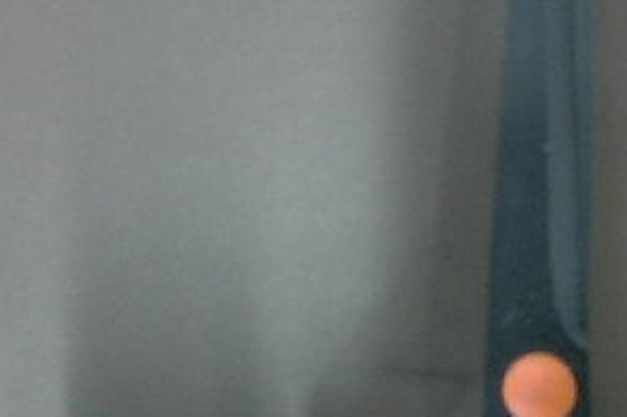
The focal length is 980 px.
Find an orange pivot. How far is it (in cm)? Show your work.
Location: (539, 390)
Edges: (500, 391), (579, 391)
Size in the image = 579 − 500 = 79 px
Real size ≈ 1.1 cm
Depth = focal length × real size ÷ size in the image = 980 × 1.1 ÷ 79 = 13.6 cm
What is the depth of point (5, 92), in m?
0.141
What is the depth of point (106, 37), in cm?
14.0
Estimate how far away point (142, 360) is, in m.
0.144
